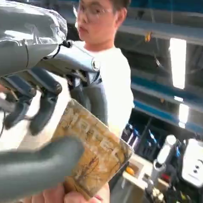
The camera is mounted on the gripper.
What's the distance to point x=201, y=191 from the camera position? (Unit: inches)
About 64.9 in
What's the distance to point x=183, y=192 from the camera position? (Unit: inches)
About 67.2 in
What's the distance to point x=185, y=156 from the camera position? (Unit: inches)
About 67.6 in
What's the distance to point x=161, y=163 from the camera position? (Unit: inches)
About 71.1 in
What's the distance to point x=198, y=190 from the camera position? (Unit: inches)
About 64.7 in
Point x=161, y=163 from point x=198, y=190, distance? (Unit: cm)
About 34.4 cm
